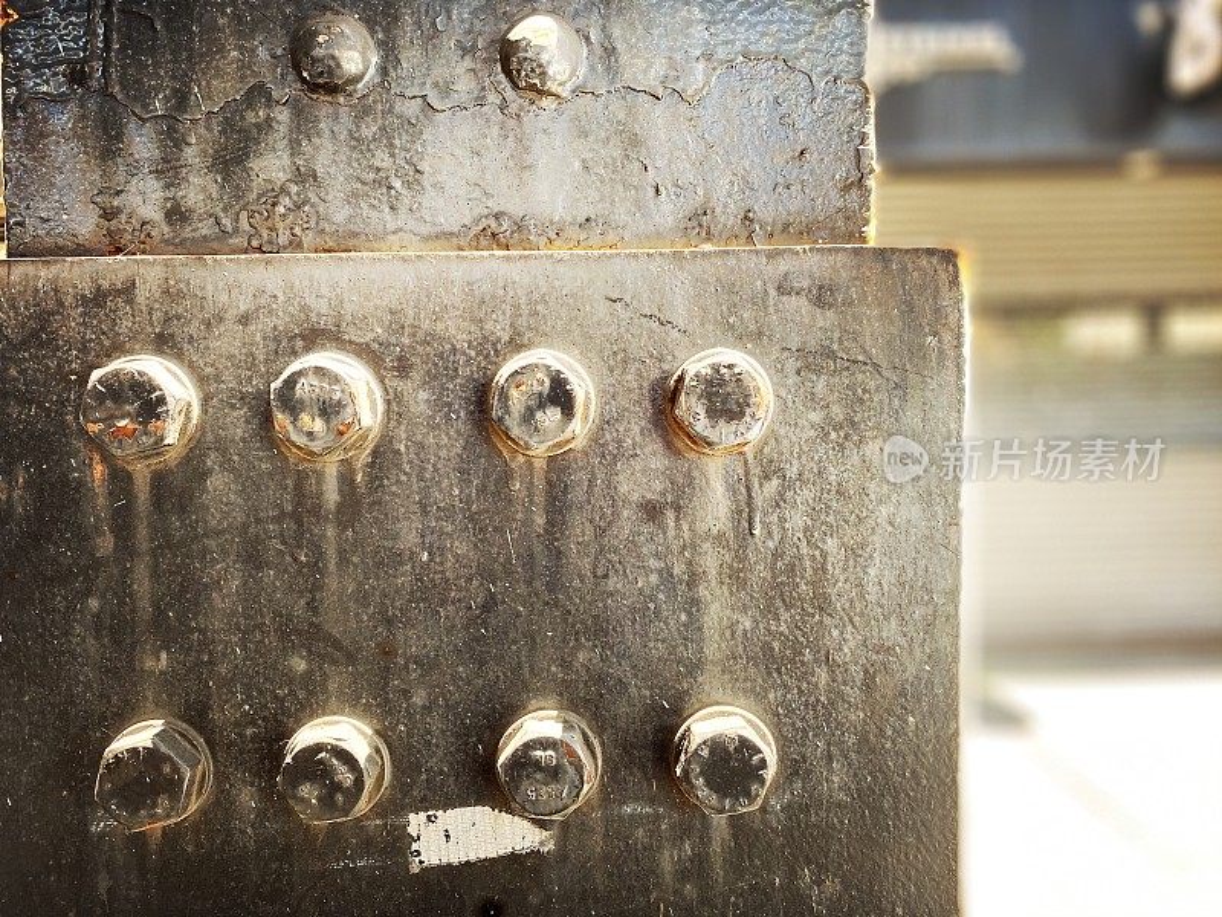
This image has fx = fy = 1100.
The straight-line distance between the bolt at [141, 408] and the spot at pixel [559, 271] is 5.9 in.
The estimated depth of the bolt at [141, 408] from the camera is 14.6 in.
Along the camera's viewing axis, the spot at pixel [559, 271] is 15.2 in out.
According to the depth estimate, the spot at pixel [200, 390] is 15.1 in from the camera.
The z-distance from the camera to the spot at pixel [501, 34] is 15.9 in.
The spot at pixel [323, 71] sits 15.7 in from the camera.
